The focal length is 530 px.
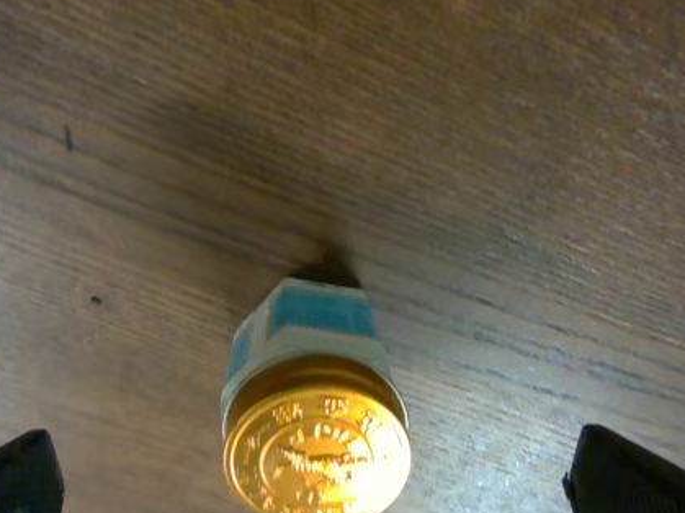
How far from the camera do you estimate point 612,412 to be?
17.4 cm

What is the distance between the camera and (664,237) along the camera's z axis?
15.6cm

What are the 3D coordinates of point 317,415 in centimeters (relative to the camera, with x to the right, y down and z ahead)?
(-0.5, 3.1, 10.1)

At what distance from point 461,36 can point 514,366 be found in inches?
3.80

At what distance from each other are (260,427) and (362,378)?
0.022 m

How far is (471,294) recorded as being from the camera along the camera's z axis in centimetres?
15.7

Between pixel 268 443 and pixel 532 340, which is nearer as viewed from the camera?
pixel 268 443

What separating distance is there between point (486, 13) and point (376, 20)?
0.088 ft

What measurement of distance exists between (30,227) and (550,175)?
14.1 cm

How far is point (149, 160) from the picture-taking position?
0.136 metres

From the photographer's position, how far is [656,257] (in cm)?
15.8

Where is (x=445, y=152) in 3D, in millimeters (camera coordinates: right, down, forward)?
(27, -28, 143)

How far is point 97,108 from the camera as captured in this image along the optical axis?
0.432 feet

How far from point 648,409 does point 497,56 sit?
0.404 feet

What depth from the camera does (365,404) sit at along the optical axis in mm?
103

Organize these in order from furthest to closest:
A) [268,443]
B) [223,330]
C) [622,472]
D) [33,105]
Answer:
[223,330] > [33,105] > [268,443] > [622,472]

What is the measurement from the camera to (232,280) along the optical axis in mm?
148

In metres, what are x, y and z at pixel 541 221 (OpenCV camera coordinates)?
(0.056, -0.010, 0.151)

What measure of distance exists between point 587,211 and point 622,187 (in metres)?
0.011

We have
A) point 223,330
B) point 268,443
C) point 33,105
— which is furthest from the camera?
point 223,330

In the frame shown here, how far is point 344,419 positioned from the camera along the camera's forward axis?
10.2 cm

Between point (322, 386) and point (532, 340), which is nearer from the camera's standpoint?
point (322, 386)

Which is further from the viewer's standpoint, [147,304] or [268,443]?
[147,304]
